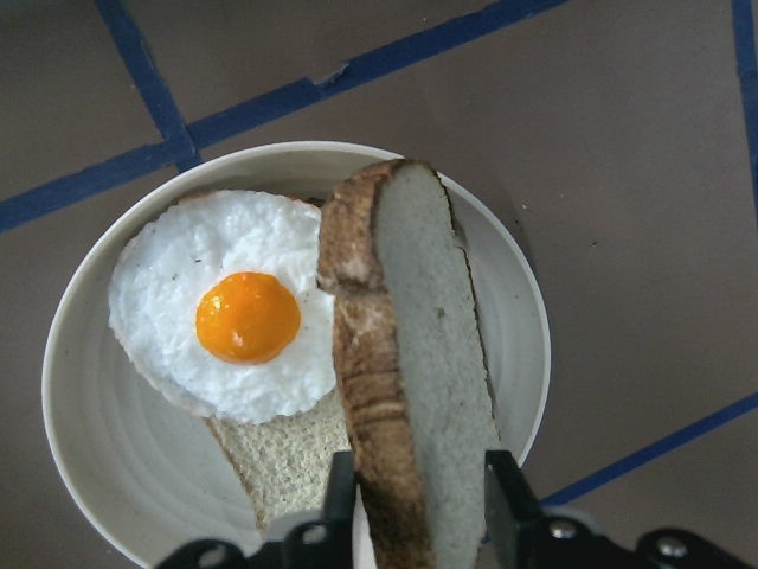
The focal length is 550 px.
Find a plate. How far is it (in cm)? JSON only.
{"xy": [148, 474], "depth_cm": 22.9}
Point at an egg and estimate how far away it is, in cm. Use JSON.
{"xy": [222, 317], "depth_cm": 19.2}
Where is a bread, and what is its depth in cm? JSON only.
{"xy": [409, 356], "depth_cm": 13.8}
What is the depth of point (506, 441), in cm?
25.2
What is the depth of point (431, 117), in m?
0.22
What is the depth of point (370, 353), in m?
0.13
